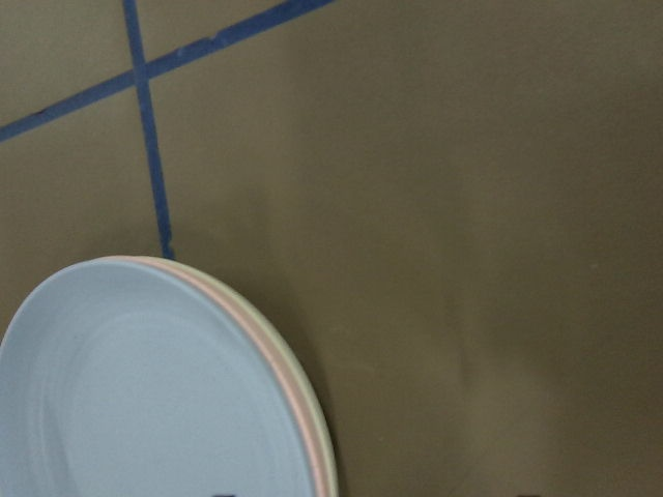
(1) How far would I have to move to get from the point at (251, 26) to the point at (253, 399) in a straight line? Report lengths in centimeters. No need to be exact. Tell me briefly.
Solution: Approximately 19 centimeters.
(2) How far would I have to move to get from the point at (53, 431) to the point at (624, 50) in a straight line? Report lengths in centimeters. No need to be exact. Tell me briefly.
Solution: Approximately 37 centimeters.
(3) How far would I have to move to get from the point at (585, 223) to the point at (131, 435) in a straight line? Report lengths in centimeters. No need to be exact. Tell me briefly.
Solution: Approximately 27 centimeters.
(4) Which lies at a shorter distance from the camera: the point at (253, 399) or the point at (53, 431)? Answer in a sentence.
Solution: The point at (253, 399) is the nearer one.
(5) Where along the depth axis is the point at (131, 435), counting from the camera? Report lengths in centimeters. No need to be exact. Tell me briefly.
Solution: Maybe 28 centimeters.
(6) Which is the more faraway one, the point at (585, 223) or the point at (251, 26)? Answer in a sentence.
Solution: It would be the point at (251, 26).
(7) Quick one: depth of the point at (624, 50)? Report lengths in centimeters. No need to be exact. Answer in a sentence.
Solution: It's 18 centimeters away.
